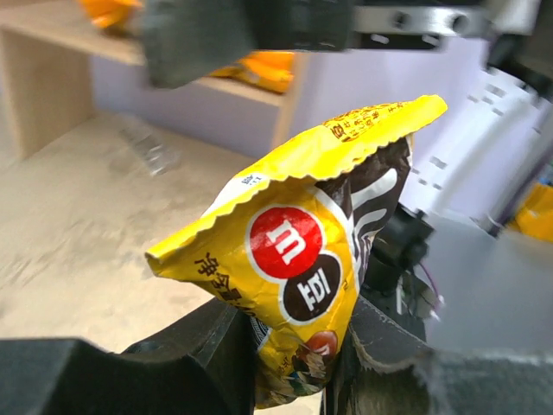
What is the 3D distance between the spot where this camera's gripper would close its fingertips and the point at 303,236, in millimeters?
76

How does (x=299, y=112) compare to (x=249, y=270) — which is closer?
(x=249, y=270)

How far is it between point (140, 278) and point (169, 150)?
30.4 cm

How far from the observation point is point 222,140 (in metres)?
0.79

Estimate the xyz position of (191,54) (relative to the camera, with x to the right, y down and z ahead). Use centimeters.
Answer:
(-2.0, -3.6, 8.9)

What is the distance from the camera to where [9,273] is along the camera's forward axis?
45.1 cm

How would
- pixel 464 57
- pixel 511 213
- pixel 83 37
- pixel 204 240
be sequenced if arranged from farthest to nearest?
1. pixel 511 213
2. pixel 464 57
3. pixel 83 37
4. pixel 204 240

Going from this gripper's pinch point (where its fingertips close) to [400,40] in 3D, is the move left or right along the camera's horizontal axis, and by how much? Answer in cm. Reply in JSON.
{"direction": "right", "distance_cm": 4.2}

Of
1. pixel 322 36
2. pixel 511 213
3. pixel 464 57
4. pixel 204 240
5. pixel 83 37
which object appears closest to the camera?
pixel 204 240

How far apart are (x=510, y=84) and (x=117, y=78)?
68.2 cm

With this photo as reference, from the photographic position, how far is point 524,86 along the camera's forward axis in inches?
15.01

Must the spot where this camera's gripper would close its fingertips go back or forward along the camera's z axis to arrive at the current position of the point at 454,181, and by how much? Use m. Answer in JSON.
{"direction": "forward", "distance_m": 0.269}

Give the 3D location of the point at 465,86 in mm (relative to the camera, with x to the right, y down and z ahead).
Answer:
(340, -219, 637)

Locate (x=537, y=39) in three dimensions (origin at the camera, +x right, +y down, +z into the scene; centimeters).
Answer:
(7.3, -4.7, 9.7)

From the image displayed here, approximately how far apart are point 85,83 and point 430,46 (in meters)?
0.72

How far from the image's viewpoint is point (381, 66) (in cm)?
65.2

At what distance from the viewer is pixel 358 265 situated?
85 mm

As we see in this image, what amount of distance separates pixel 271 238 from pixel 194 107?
0.73 meters

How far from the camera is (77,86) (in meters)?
0.69

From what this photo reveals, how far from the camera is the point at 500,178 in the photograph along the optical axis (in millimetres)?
698

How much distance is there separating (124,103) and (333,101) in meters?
0.42

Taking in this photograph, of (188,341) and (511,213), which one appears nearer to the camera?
(188,341)

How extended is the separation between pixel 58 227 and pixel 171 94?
34.8cm

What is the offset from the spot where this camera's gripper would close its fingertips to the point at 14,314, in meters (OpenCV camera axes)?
(-0.281, 0.086, 0.266)

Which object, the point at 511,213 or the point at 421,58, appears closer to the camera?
the point at 421,58

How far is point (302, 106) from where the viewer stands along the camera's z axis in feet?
2.38

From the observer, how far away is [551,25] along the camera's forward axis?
8.9cm
